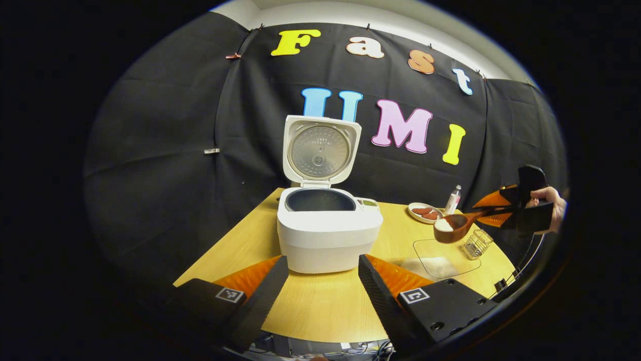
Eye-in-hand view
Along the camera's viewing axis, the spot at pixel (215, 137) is 79.5 cm out.
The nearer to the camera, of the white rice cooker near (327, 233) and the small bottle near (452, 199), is the white rice cooker.
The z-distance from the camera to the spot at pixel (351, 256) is 32.8 cm.
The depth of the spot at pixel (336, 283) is 31.4 cm.
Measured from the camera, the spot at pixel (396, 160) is 84.9 cm away.
